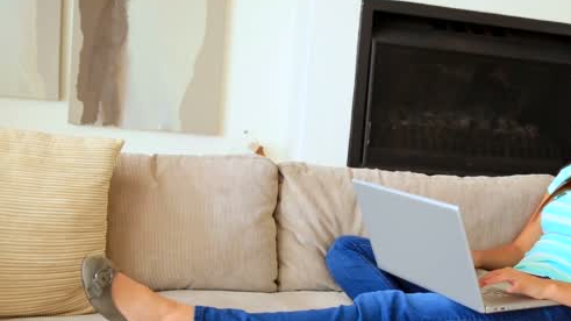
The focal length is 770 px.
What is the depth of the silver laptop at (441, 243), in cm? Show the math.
Edge pixels: (362, 218), (557, 304)
True size ≈ 39.6 cm
Size in pixels = √((557 − 362)² + (304 − 218)²) = 213 px
Depth = focal length × true size ÷ size in pixels = 770 × 39.6 ÷ 213 = 143.2 cm
